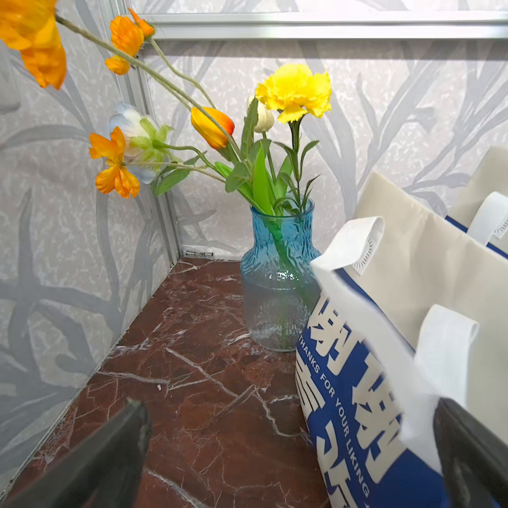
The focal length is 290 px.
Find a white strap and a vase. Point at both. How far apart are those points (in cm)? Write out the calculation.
White strap: pixel (499, 210), depth ≈ 26.3 cm
Vase: pixel (282, 291), depth ≈ 37.6 cm
Difference in the image plane ≈ 22.1 cm
Depth difference = 37.6 - 26.3 = 11.3 cm
Distance = √(difference in the image plane² + depth difference²) = √(22.1² + 11.3²) = 24.8 cm
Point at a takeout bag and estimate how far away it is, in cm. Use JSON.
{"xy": [409, 256], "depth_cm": 18.7}
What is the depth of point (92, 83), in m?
0.425
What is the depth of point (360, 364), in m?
0.204
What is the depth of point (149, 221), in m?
0.572
